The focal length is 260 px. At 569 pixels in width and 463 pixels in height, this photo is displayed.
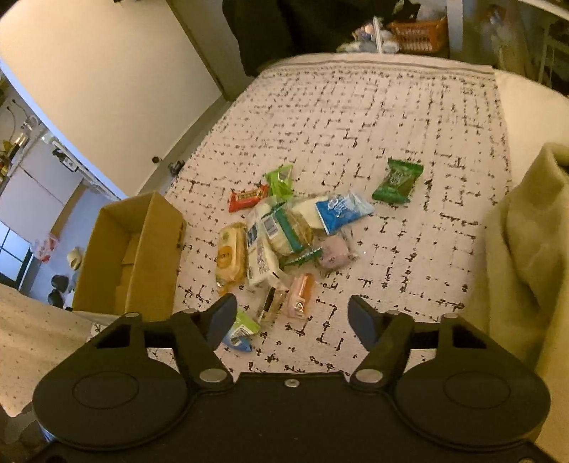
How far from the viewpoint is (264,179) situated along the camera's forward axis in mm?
412

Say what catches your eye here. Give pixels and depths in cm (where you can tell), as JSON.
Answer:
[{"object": "dark green packet", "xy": [397, 181], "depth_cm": 28.2}, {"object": "bed cover", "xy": [391, 118], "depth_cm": 37.8}, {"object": "cream blanket", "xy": [526, 242]}]

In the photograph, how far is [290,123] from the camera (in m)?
0.46

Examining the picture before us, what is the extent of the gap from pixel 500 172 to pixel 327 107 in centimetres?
31.5

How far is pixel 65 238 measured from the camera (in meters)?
1.55

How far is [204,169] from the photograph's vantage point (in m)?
0.48

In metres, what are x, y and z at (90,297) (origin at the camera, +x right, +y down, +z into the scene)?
(-0.333, 0.104, 0.338)

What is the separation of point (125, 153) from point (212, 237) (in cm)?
112.5

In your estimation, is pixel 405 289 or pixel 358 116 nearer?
pixel 405 289

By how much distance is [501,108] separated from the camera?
303 millimetres

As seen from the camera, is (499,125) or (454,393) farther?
(499,125)

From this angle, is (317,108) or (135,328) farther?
(317,108)

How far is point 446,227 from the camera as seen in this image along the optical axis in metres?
0.26

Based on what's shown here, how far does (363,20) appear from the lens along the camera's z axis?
545 mm

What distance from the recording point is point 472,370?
1.92 inches

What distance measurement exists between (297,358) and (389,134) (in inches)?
13.05

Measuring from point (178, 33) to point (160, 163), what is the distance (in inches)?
31.19

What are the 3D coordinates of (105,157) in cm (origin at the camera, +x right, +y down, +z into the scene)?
(-92.8, -38.4, 103.9)
